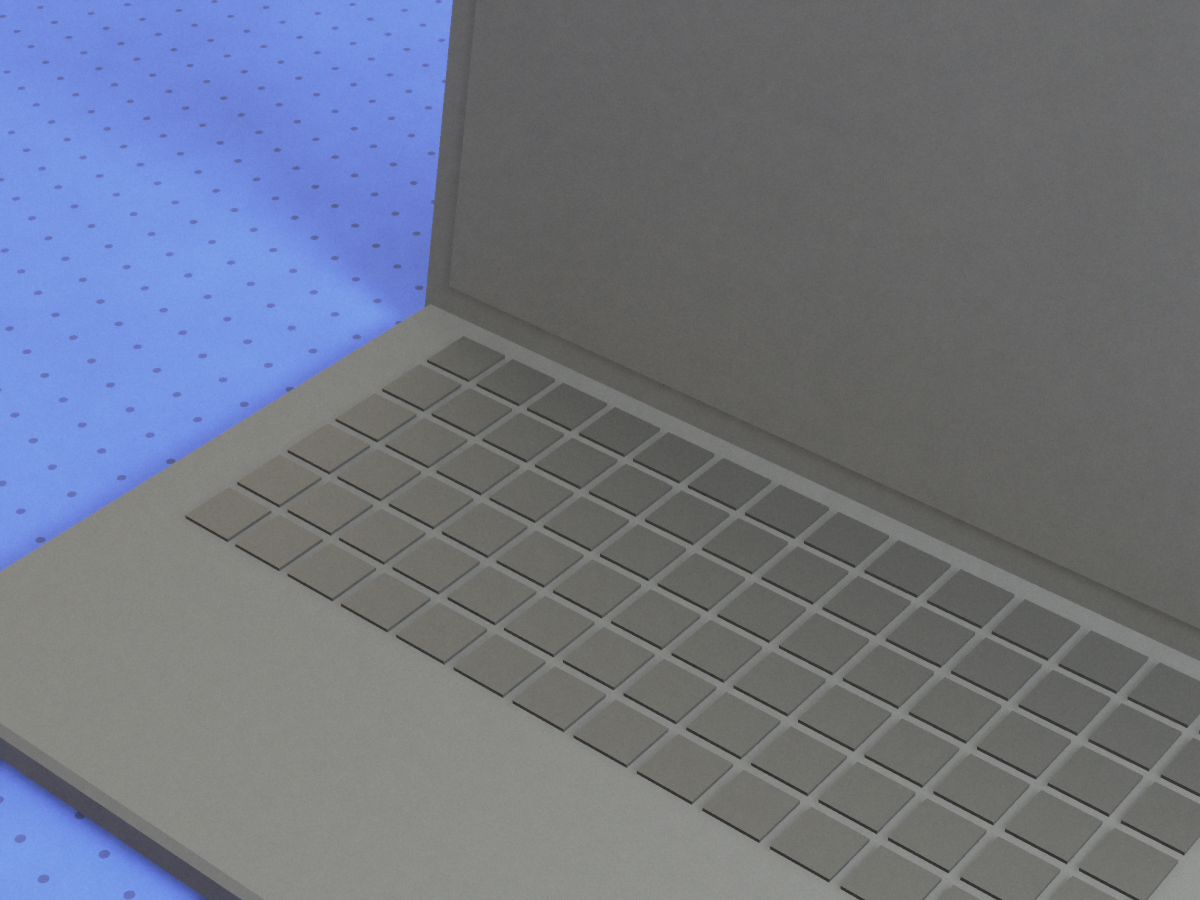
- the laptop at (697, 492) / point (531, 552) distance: 2.0 inches
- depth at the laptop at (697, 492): 24.9 inches
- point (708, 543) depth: 24.1 inches
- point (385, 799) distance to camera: 21.2 inches
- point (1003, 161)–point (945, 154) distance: 0.6 inches
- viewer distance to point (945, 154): 22.7 inches
